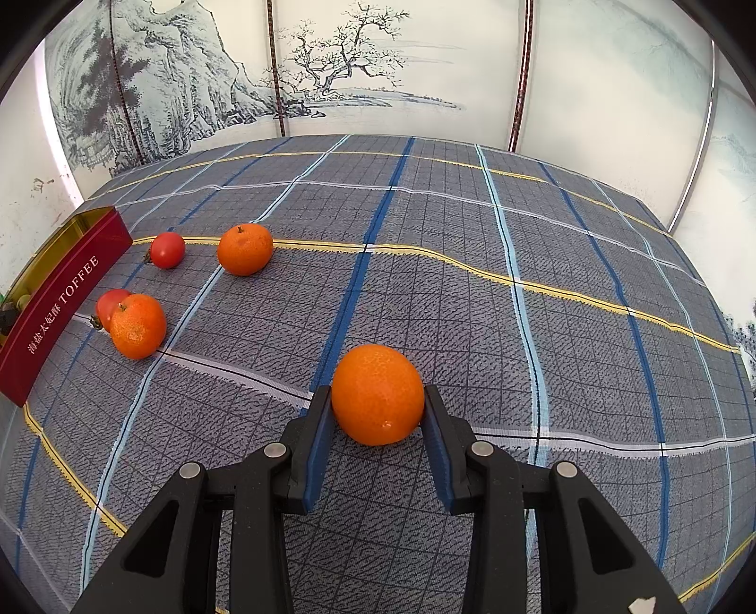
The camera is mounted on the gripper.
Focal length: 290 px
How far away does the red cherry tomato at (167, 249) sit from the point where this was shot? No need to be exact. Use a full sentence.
From the viewpoint of this photo, the red cherry tomato at (167, 249) is 18 cm away.
